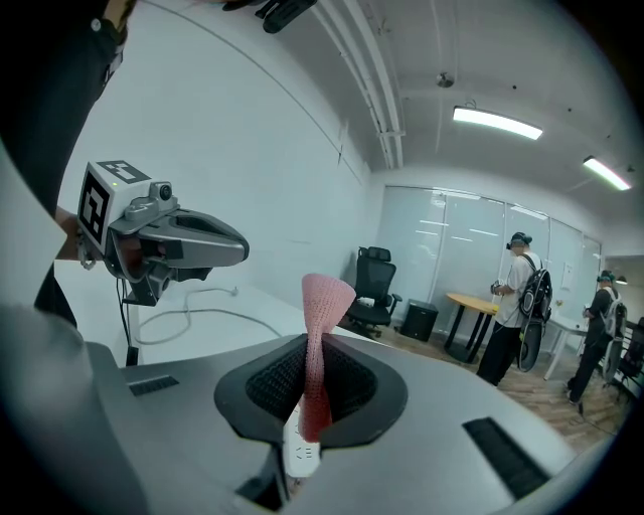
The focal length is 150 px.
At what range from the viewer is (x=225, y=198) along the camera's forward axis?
0.703 m

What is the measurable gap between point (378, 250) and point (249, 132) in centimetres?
195.9

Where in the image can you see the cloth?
[315, 364]

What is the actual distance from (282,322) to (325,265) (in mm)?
1227

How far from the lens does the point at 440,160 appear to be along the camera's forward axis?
2.066 m

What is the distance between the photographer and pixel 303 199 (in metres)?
1.231

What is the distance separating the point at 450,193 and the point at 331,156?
223.6cm

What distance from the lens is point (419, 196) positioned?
2.330 m

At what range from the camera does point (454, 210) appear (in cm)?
205.0

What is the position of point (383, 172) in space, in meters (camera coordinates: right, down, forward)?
(1.219, -1.693, 2.574)

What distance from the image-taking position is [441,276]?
218.8cm

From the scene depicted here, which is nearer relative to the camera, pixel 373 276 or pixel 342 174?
pixel 342 174

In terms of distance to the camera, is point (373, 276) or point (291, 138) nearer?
point (291, 138)

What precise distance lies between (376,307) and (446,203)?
7.129 ft

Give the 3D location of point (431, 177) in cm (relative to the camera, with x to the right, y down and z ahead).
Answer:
(199.7, -149.5, 219.3)

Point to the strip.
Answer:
(299,449)

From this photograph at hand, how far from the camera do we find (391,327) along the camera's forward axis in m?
2.265

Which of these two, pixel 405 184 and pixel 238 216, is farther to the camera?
pixel 405 184

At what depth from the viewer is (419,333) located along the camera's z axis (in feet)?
6.290
